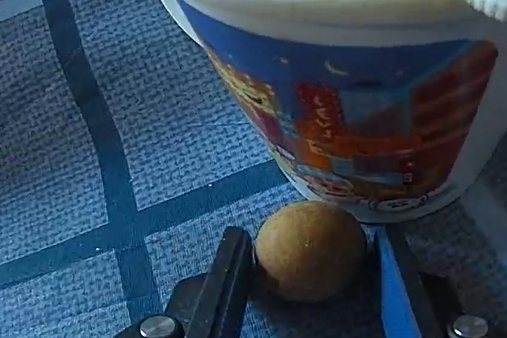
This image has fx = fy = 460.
Input: How wide is the small round brown fruit at (x=309, y=247) from the gripper's point of view? In metres, please. Reply in plain English.
Output: roughly 0.027 metres
Input: What's the depth to the small round brown fruit at (x=309, y=247)? In metres, please. Reply in plain English.
Output: 0.106 metres from the camera.
